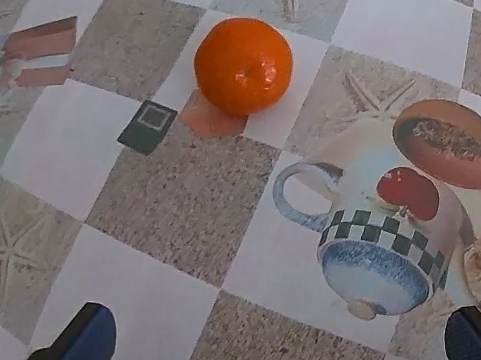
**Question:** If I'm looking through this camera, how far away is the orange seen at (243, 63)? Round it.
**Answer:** Approximately 6 in

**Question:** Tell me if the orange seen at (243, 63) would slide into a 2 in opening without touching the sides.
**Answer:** Yes

